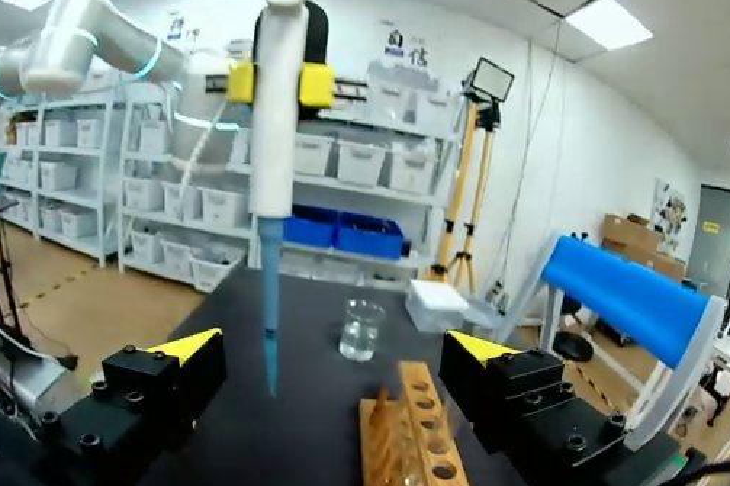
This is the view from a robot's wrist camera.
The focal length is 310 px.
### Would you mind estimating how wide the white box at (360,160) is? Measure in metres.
0.24 m

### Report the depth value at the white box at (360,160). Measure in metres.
1.76 m

